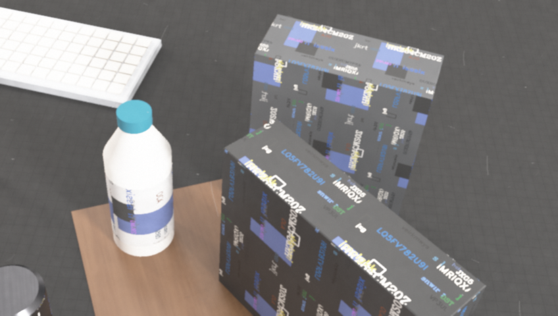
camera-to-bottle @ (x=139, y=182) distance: 0.66 m.
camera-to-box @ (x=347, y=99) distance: 0.64 m.
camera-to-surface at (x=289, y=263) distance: 0.60 m.
